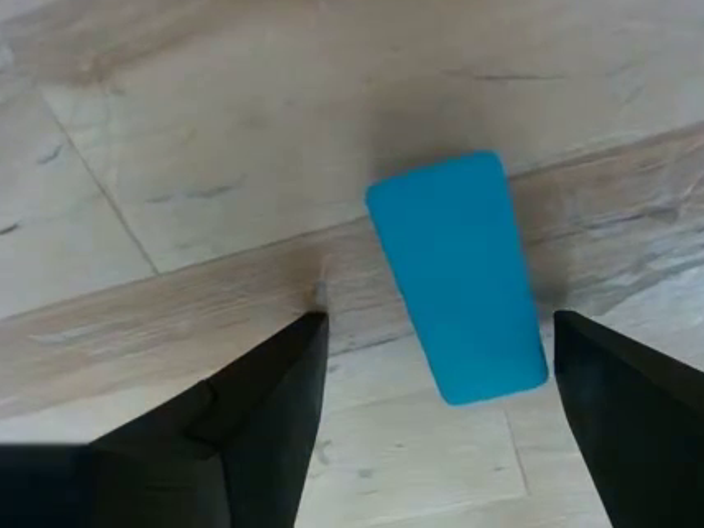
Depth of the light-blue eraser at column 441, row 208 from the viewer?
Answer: Approximately 8.2 centimetres.
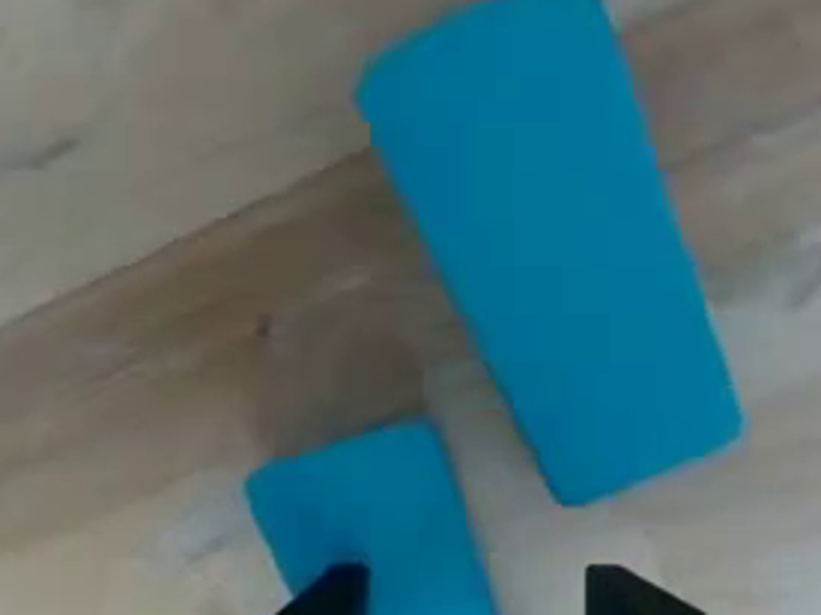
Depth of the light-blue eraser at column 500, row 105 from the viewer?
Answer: Approximately 7.7 centimetres.
